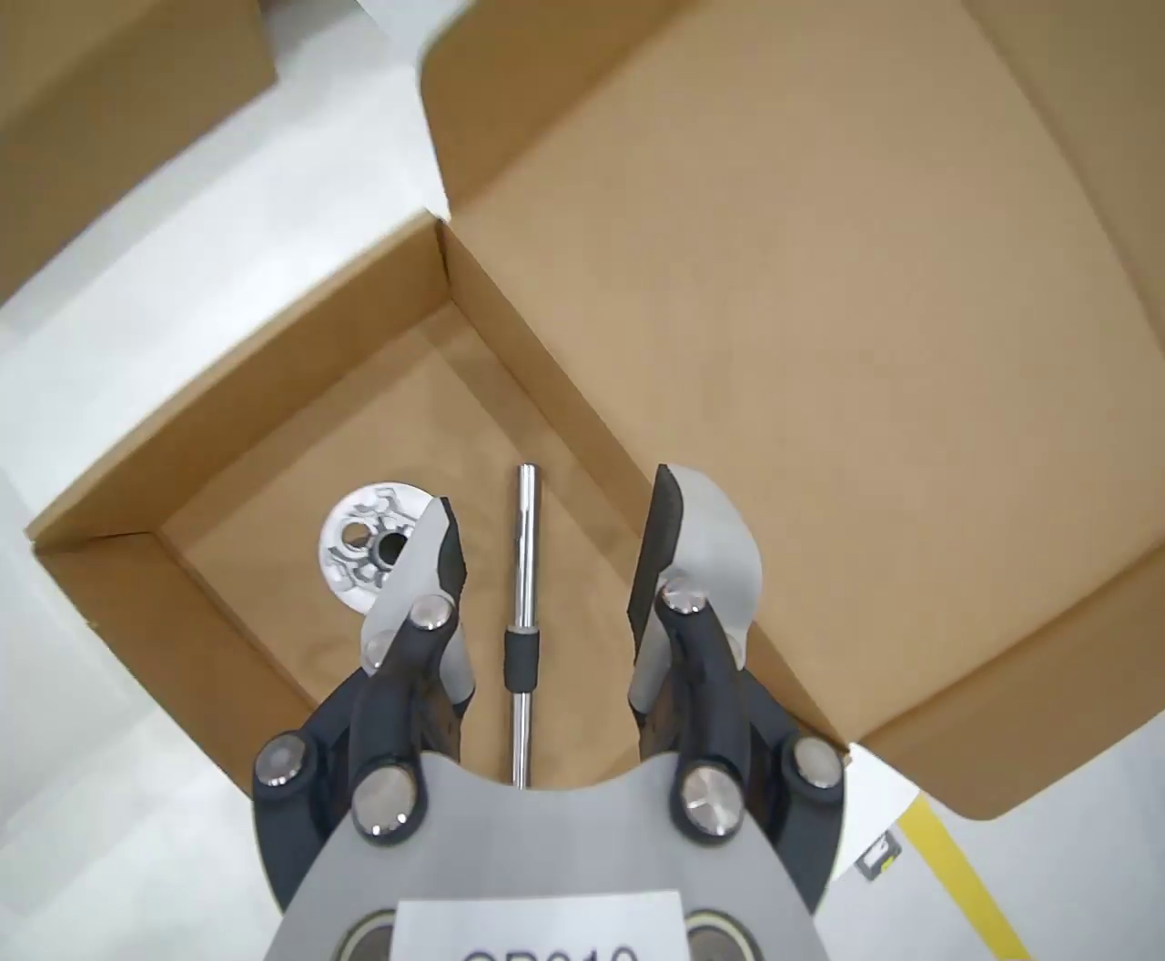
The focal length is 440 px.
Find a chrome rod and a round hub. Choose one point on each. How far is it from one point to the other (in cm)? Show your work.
Chrome rod: at (525, 537), depth ≈ 23.9 cm
Round hub: at (366, 554), depth ≈ 23.3 cm
Gap across the image ≈ 8.5 cm
Depth gap = 23.9 − 23.3 = 0.6 cm
Distance = √(gap across the image² + depth gap²) = √(8.5² + 0.6²) = 8.5 cm
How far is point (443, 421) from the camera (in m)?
0.248
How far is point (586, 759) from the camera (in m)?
0.257
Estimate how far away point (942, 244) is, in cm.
17.5
